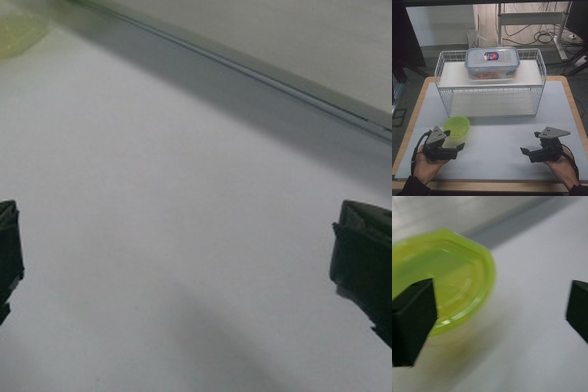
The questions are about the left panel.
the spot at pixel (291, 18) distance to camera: 277 millimetres
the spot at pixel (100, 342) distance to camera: 148 millimetres
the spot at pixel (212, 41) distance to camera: 258 millimetres
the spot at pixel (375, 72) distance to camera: 236 millimetres
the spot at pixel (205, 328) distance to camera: 154 millimetres
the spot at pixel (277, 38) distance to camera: 260 millimetres
